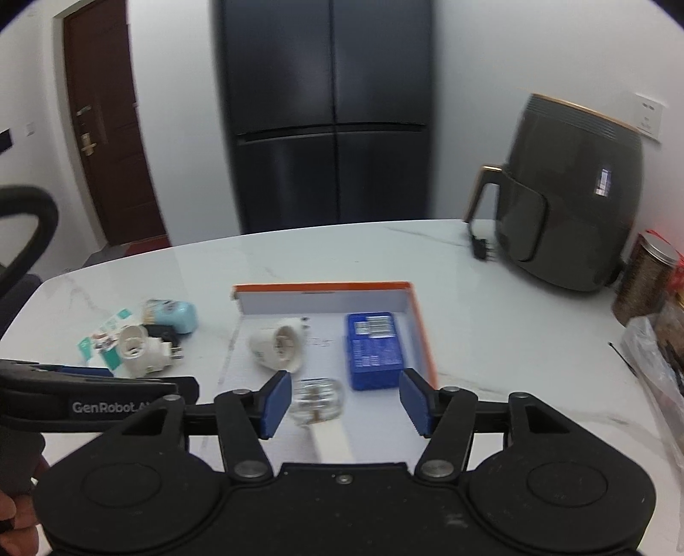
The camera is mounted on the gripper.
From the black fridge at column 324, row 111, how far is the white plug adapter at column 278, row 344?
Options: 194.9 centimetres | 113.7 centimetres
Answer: 113.7 centimetres
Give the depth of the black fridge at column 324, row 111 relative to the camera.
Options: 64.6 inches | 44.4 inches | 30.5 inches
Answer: 44.4 inches
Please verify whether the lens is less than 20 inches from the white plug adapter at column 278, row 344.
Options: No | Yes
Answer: Yes
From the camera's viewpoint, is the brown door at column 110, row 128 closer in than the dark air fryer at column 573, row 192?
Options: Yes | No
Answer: No
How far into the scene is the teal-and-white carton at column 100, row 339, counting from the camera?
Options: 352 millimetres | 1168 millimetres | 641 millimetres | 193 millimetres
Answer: 352 millimetres
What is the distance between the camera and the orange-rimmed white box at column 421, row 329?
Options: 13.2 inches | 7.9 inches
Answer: 13.2 inches
